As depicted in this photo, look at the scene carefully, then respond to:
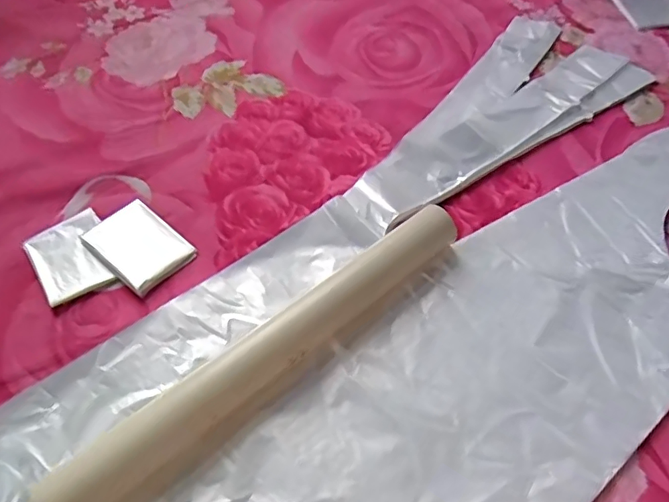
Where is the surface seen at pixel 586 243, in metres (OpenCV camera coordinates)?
(0.226, -0.007, 0.466)

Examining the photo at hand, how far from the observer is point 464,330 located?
1.386ft

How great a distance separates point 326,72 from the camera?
615mm

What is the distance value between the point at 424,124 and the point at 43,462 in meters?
0.457

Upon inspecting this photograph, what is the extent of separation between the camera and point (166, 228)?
472 mm

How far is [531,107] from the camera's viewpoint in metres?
0.571

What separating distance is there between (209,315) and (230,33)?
40.3 cm

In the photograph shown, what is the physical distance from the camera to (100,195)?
49.7 centimetres

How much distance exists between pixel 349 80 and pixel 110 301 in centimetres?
36.0

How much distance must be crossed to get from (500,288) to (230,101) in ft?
1.159

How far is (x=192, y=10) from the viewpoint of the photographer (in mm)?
680

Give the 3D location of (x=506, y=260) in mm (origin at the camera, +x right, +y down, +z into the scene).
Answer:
(152, 8, 459)

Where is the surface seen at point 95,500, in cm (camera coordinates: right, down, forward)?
(-14.8, 15.4, 32.1)

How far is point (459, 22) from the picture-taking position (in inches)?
26.36

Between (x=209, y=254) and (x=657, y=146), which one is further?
(x=657, y=146)

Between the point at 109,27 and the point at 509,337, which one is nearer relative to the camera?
the point at 509,337

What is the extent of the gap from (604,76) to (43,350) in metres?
0.642

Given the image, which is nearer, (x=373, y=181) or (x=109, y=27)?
(x=373, y=181)

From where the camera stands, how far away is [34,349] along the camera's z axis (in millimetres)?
410

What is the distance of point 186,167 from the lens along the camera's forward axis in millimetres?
521

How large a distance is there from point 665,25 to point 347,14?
0.406 metres

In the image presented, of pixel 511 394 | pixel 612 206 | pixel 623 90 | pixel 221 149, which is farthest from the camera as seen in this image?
pixel 623 90

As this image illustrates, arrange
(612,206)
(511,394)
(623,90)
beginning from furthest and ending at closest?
(623,90) > (612,206) > (511,394)
